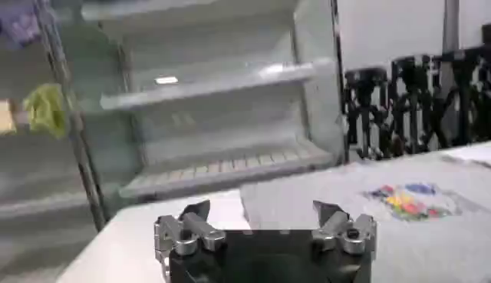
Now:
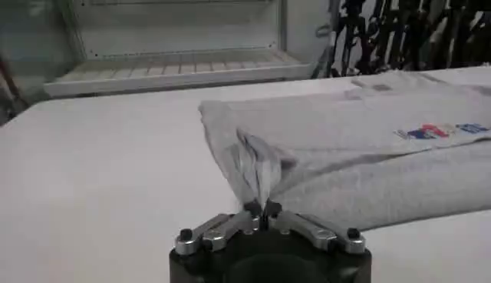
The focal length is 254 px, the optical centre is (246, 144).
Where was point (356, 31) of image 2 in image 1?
[371, 117]
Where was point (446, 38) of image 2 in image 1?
[463, 110]
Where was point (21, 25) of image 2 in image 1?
[110, 150]
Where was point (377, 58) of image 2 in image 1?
[396, 136]
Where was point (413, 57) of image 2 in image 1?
[436, 129]
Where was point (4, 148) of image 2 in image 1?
[105, 248]
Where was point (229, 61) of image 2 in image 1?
[262, 156]
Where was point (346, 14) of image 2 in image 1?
[359, 104]
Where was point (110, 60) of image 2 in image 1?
[166, 163]
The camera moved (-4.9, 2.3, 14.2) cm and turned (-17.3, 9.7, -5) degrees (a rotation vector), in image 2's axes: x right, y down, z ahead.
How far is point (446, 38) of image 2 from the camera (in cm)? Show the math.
Same point in image 1: (463, 110)
Lens distortion: small
With the camera's turn undone = (463, 110) rotated by (17.3, -9.7, 5) degrees = (415, 53)
Disparity in x = 415 − 446 = -31 px
Pixels from centre = 415 − 246 = 169 px
Depth = (focal length × move right − pixels from centre × move ahead) ÷ disparity = (254 × (-4.9) − 169 × 14.2) ÷ (-31) = (-1244.6 − 2399.8) ÷ (-31) = -3644.4 ÷ (-31) = 117.6 cm
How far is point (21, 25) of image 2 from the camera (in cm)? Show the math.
Same point in image 1: (110, 150)
Lens distortion: small
With the camera's turn undone = (110, 150) rotated by (17.3, -9.7, 5) degrees = (43, 51)
Disparity in y = 51 − 25 = 26 px
Pixels from centre = 51 − 144 = -93 px
Depth = (focal length × move down − pixels from centre × move ahead) ÷ disparity = (254 × 2.3 − (-93) × 14.2) ÷ 26 = (584.2 − (-1320.6)) ÷ 26 = 1904.8 ÷ 26 = 73.3 cm
